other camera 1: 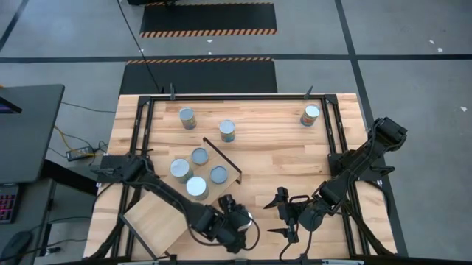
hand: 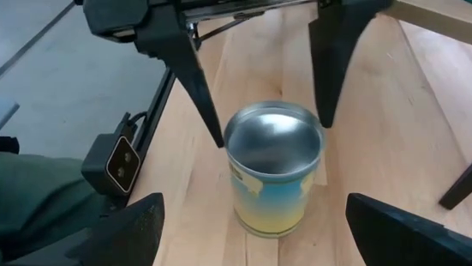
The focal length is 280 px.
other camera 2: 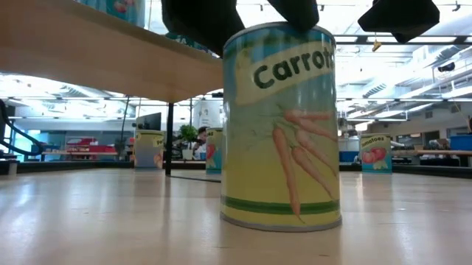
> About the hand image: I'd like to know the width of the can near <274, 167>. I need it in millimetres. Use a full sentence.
In reality, the can near <274, 167> is 56 mm wide.
